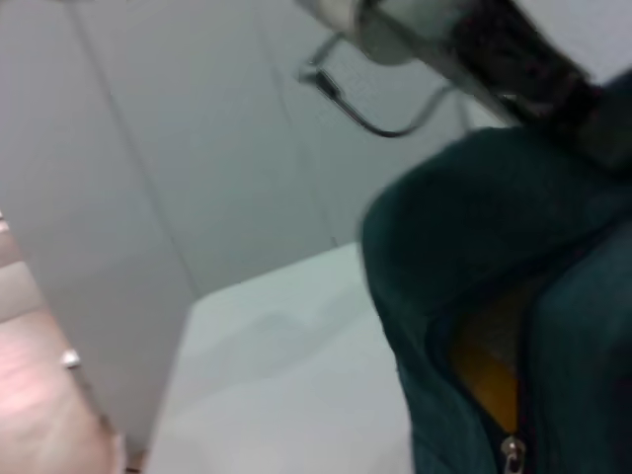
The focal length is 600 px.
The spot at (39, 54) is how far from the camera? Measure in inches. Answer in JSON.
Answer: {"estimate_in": 50.1}
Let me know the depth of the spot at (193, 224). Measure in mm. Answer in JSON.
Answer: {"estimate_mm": 1415}
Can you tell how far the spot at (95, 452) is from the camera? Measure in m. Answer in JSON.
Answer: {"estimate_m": 1.839}
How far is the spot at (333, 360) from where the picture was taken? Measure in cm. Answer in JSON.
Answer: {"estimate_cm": 48.7}
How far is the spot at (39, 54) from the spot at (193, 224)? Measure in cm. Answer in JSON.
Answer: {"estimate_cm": 48.0}
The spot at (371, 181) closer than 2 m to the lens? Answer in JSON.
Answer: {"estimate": true}
